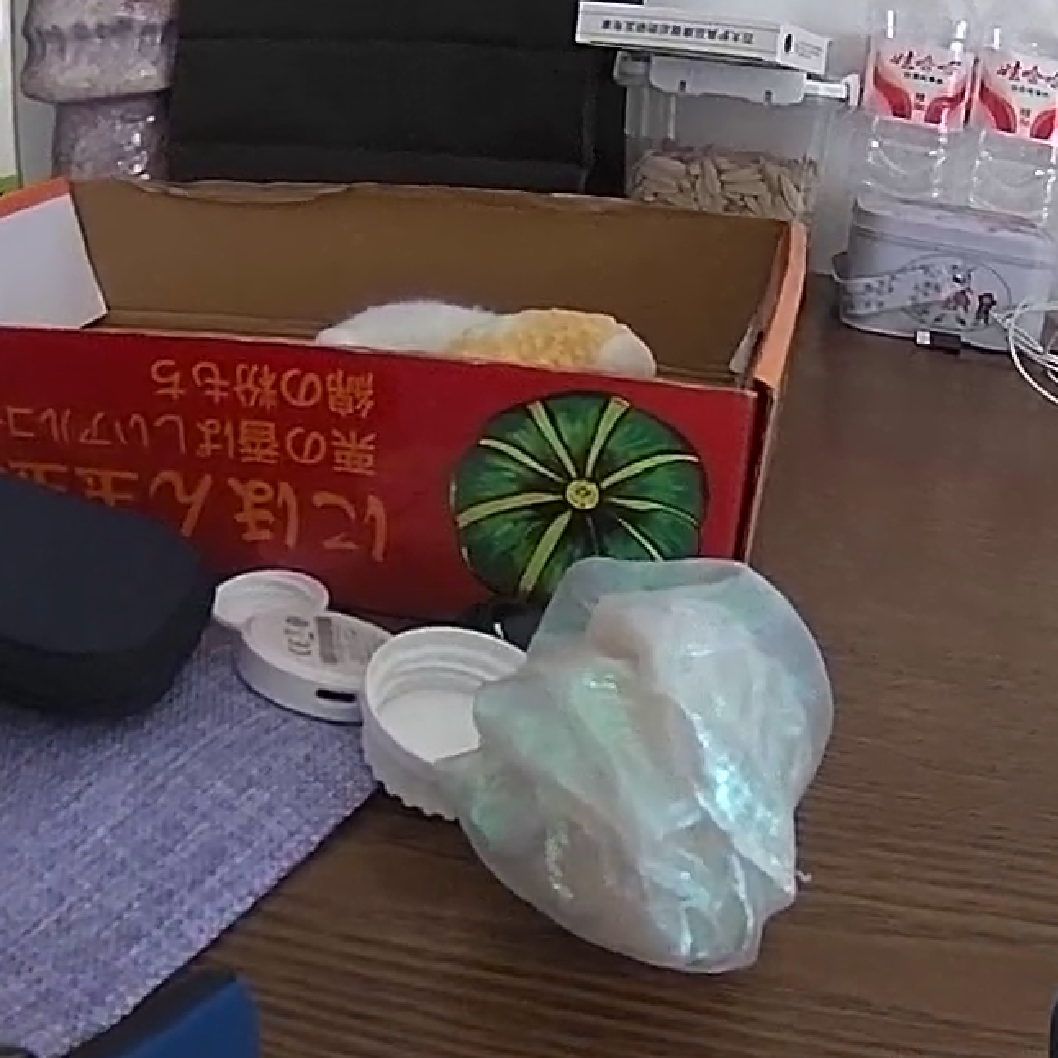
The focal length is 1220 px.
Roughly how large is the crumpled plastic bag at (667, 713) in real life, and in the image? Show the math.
Physical span ≈ 6.5 cm
Edges: (550, 916), (750, 572)
Span in the image = √((750 - 550)² + (916 - 572)²) = 398 px
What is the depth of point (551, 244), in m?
0.457
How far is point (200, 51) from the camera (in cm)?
58.8
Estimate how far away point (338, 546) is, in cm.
28.8
